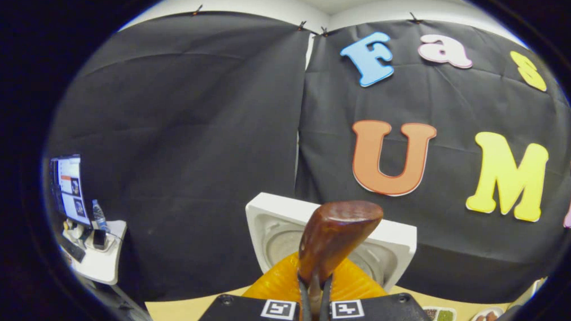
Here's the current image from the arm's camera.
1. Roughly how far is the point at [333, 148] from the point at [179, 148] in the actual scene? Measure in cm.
73.6 cm
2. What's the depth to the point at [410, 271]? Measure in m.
0.426 m
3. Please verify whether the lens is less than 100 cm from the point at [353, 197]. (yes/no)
Yes
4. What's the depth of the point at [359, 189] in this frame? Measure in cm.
65.3 cm
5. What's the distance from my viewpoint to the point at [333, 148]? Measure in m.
0.771 m
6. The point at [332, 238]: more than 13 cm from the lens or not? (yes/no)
No
